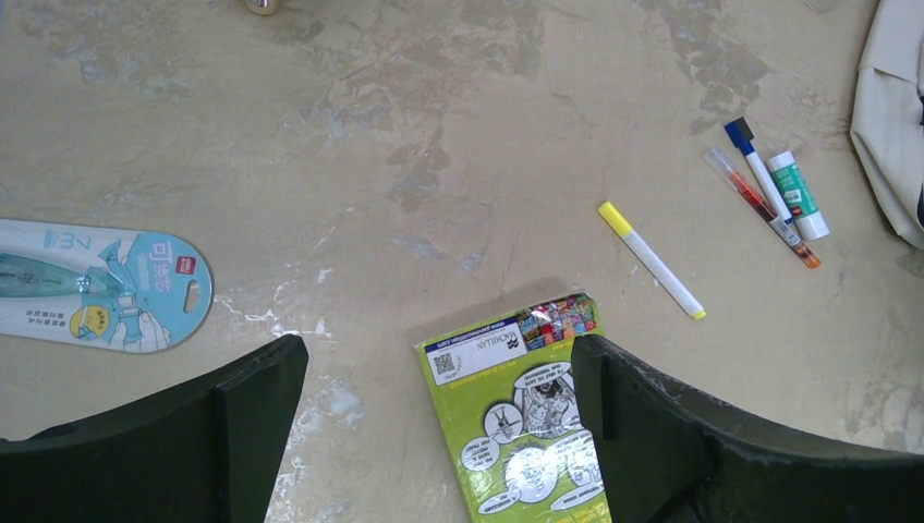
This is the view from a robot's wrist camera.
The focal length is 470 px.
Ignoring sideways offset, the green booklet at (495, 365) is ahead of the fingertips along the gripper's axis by 86 millimetres.
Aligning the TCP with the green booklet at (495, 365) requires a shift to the right.
